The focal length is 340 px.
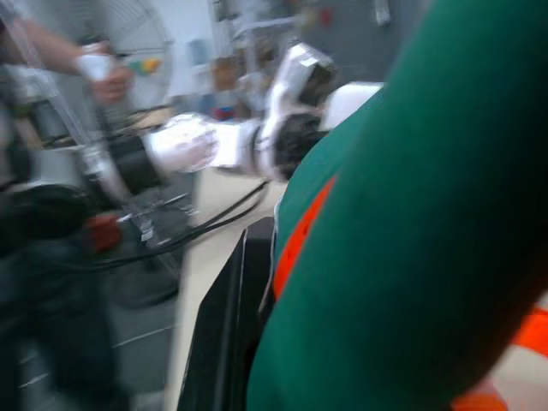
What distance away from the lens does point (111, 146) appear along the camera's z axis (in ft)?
1.095

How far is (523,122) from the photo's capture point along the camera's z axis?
42 millimetres

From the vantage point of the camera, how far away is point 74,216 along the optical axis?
1.049ft

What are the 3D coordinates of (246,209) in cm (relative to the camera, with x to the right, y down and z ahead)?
(-2.8, 0.5, 40.5)

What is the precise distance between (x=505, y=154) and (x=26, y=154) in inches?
15.43

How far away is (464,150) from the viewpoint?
0.045 meters

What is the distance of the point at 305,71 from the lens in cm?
27.9

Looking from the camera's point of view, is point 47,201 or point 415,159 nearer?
point 415,159

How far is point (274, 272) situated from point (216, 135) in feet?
0.984

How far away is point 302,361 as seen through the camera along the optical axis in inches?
2.29

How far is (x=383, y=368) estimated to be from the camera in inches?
2.14

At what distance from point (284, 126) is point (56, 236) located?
23.9cm

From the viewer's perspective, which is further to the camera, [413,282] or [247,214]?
[247,214]

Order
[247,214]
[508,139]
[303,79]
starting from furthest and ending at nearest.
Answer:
[247,214]
[303,79]
[508,139]

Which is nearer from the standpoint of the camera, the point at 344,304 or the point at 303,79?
the point at 344,304

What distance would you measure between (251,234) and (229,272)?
0.013 metres

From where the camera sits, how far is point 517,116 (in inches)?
1.67

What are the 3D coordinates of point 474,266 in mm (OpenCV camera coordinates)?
(29, 9, 47)

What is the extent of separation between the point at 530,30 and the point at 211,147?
1.065 ft

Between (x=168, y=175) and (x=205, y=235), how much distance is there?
0.079 m

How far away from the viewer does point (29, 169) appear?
31.5 cm

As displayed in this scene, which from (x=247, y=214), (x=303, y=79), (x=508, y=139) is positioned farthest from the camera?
(x=247, y=214)

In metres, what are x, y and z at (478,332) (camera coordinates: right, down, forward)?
(0.032, 0.020, 0.052)
